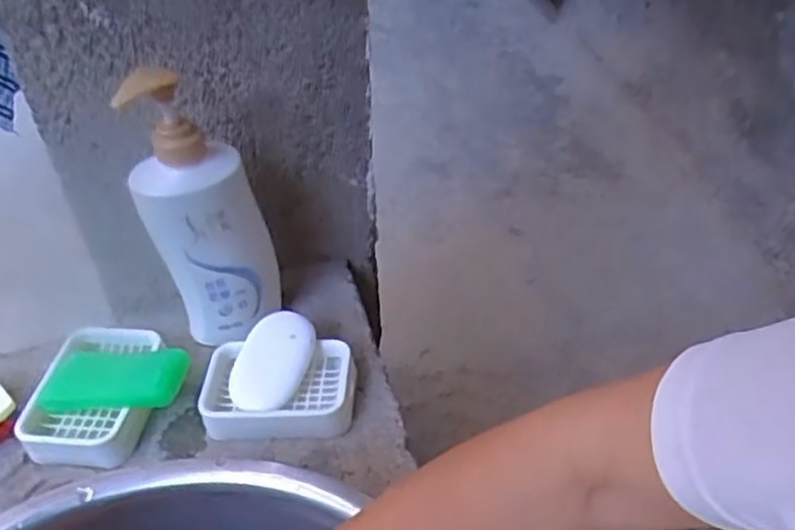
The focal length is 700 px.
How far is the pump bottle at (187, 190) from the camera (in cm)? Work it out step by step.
Edges: (142, 67), (248, 334)
Real span ≈ 23.1 cm
Span in pixels = √((248 − 142)² + (334 − 67)²) = 287 px
Depth = focal length × real span / span in pixels = 700 × 23.1 / 287 = 56.3 cm
